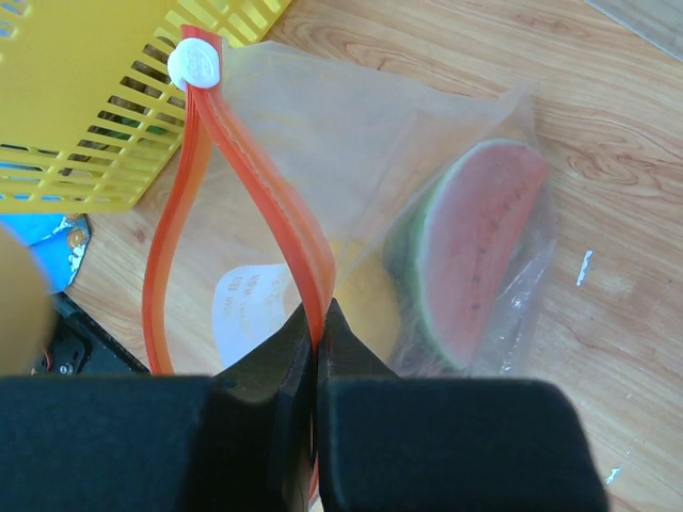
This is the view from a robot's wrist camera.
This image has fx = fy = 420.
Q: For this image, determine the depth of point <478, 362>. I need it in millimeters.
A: 304mm
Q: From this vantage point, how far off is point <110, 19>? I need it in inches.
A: 10.6in
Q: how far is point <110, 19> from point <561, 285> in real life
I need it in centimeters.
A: 35.8cm
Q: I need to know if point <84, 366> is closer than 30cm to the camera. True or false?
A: false
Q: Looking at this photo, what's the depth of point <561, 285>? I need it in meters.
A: 0.297m
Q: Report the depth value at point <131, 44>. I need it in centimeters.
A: 29.3cm
